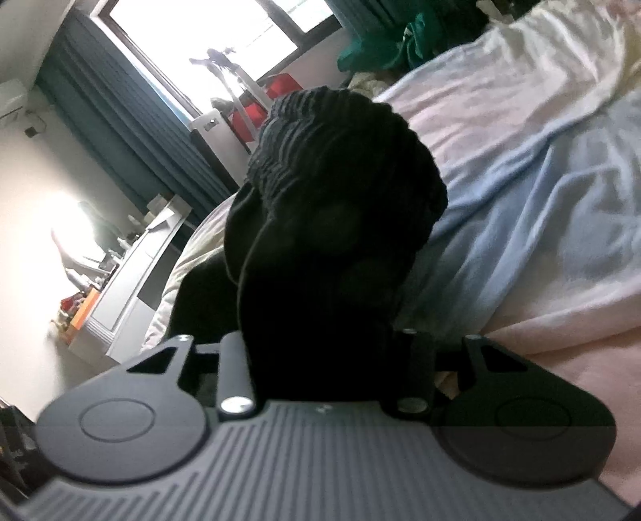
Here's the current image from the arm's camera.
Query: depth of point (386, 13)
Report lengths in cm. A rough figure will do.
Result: Close to 119 centimeters.
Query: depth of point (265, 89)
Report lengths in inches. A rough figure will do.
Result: Around 48 inches.
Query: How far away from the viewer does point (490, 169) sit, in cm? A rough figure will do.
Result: The camera is 24 centimeters from point (490, 169).
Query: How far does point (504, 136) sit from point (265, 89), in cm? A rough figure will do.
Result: approx 126 centimeters
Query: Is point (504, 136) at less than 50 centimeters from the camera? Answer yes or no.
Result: Yes
